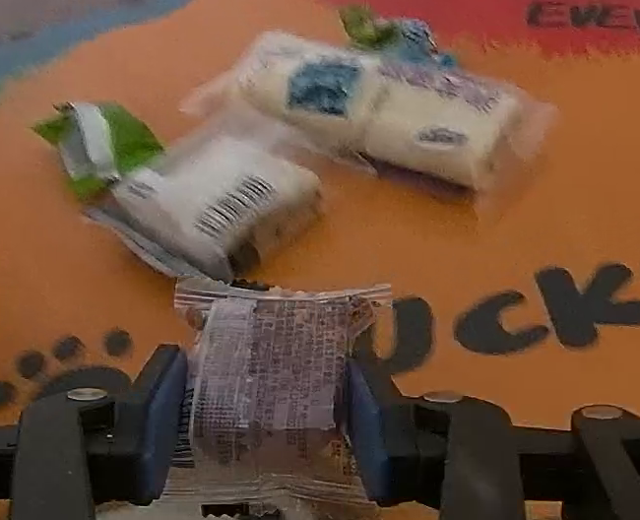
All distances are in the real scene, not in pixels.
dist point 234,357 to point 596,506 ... 7.4cm
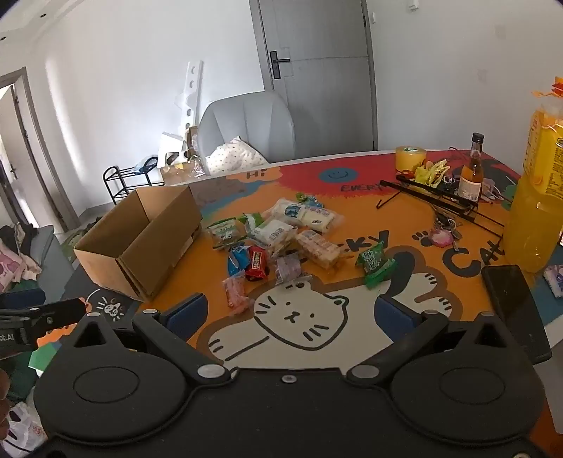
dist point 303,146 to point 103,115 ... 197.3cm
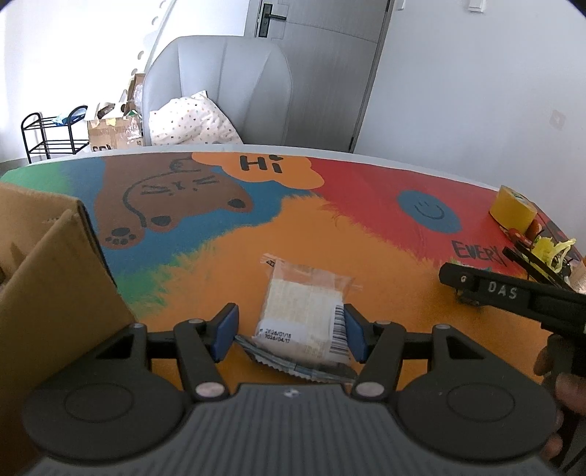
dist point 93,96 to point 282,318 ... 190.6cm
